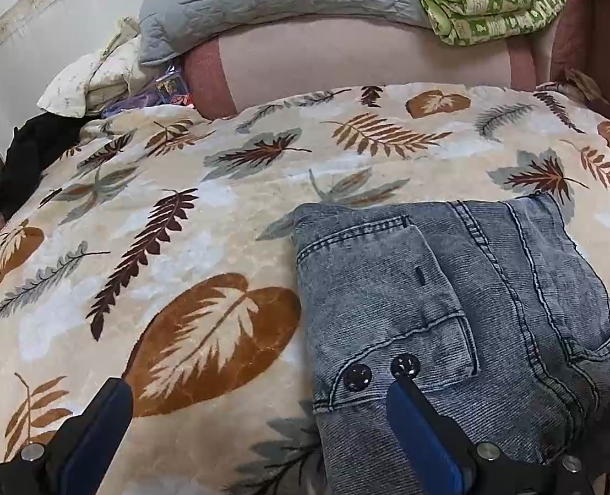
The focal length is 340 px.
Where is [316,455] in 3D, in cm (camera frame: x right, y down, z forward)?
(1.0, 11.6, 16.5)

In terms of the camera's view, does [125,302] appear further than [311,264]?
Yes

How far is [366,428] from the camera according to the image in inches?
5.43

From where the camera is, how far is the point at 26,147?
1.836 ft

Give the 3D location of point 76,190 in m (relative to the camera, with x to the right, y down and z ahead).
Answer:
(-0.366, -0.105, 0.455)

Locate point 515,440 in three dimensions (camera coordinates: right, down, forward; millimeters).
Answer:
(100, 81, 113)

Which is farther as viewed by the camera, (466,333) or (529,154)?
(529,154)

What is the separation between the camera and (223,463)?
0.543 feet

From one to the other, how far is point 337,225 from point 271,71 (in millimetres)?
526

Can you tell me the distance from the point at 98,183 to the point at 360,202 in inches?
16.28

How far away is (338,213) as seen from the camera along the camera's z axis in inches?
10.19

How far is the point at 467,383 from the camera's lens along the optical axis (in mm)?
141

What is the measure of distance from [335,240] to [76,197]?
0.457 meters

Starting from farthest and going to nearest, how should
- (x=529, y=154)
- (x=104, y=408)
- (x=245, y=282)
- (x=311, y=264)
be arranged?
1. (x=529, y=154)
2. (x=245, y=282)
3. (x=311, y=264)
4. (x=104, y=408)

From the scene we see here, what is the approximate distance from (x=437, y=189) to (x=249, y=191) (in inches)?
8.29

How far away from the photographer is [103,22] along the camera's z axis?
0.709m

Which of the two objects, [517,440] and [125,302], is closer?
[517,440]

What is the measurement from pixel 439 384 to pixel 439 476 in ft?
0.259

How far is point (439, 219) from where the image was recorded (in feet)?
0.716

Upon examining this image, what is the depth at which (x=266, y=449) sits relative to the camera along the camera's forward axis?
0.559 ft

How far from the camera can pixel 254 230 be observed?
0.328 meters

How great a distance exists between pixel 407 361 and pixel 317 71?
622mm

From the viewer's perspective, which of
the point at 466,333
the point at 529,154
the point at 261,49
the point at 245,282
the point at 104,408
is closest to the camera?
the point at 104,408
